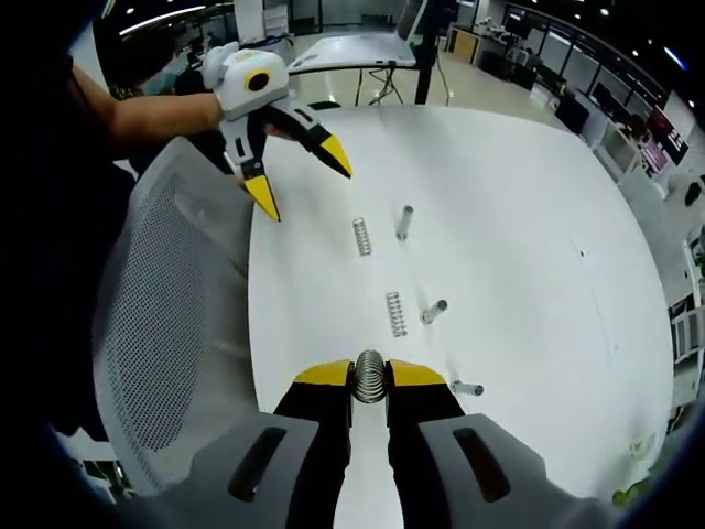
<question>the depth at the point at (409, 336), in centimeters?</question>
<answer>25.7</answer>
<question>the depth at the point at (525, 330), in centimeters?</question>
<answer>25.4</answer>
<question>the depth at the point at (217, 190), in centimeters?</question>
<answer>29.7</answer>
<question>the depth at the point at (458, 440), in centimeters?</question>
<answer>4.7</answer>
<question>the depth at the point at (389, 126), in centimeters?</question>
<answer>44.7</answer>
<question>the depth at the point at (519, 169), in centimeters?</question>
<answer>40.6</answer>
